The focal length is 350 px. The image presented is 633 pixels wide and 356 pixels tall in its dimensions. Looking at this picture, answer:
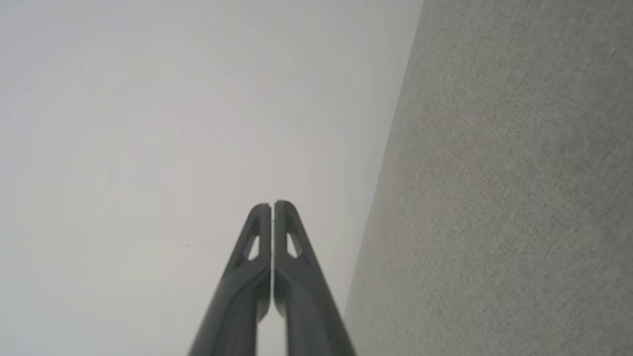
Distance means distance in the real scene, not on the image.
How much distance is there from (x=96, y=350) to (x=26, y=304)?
0.201 m

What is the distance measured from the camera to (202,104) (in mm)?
543

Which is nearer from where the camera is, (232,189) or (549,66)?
(549,66)

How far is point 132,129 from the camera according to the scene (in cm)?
54.5

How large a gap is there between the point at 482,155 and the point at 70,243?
2.375 feet

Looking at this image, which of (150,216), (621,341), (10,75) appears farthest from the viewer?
(150,216)

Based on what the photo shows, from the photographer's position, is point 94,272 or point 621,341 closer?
point 621,341

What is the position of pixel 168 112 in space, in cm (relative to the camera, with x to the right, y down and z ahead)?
(-24.2, -10.6, 54.1)

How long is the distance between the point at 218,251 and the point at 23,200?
37.9 cm

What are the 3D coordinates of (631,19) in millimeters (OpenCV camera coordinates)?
(127, -64, 150)

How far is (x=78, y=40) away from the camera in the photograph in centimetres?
45.9

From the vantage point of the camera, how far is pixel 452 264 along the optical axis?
29.5 cm

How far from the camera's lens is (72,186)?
0.579m

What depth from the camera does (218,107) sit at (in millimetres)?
550

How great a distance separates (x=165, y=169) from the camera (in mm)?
587

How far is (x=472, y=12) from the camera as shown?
261mm

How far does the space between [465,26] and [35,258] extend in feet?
2.700

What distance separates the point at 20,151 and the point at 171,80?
0.303m

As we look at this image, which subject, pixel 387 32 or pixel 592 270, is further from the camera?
pixel 387 32

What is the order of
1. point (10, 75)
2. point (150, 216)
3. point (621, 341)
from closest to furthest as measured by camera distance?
1. point (621, 341)
2. point (10, 75)
3. point (150, 216)

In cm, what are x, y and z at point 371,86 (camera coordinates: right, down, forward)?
(8.7, -14.5, 56.6)

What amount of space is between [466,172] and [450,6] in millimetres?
140

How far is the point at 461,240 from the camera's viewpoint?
281 mm
